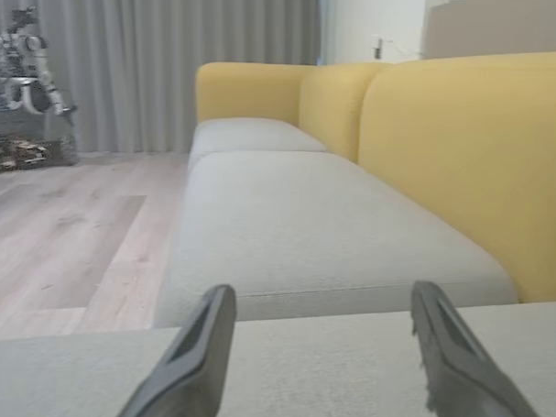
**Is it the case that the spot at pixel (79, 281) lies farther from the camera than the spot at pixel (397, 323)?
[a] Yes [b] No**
[a]

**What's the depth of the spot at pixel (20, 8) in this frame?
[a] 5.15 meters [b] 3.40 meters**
[b]

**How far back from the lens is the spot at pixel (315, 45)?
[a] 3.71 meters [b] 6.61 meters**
[a]

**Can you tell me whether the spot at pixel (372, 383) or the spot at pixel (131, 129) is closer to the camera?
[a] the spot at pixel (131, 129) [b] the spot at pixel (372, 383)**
[b]

